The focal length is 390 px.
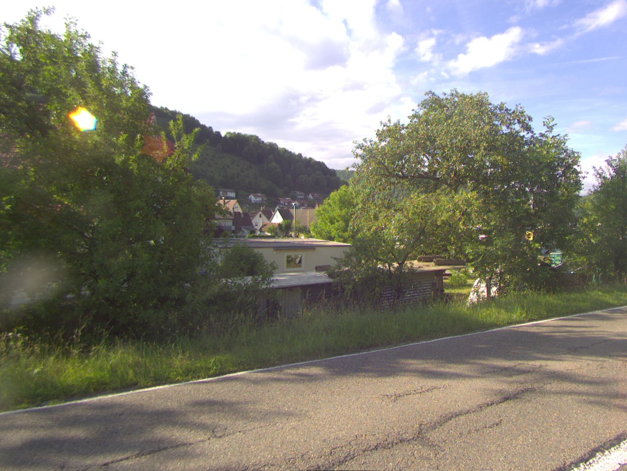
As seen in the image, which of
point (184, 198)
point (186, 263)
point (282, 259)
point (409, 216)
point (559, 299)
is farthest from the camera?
point (282, 259)

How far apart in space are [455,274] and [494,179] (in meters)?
11.3

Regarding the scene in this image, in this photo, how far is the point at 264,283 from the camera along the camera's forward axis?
7475 mm

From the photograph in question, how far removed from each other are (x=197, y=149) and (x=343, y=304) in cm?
436

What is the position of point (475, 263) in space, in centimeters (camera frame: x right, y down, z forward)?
(487, 80, 1123)

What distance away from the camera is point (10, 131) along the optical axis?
9.03 m

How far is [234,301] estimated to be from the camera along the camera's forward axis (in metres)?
7.14

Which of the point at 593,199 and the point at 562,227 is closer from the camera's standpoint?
the point at 562,227

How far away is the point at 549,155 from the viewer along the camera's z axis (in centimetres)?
1096

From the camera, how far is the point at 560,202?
35.0 feet

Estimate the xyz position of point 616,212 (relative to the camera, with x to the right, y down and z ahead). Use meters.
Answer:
(12.02, -0.89, 14.48)

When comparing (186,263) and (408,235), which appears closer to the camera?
(186,263)

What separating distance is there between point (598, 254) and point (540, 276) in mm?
6381

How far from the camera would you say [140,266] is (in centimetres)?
549

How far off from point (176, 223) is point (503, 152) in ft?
32.0

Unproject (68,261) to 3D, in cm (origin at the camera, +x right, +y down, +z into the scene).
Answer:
(-339, 35, 564)

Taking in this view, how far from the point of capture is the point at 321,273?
9718 millimetres

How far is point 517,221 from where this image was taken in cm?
1266

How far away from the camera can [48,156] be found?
591cm

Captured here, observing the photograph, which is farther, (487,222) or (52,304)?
(487,222)

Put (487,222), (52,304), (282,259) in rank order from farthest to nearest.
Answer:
(282,259)
(487,222)
(52,304)

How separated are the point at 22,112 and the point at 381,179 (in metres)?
10.3

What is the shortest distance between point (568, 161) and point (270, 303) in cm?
964
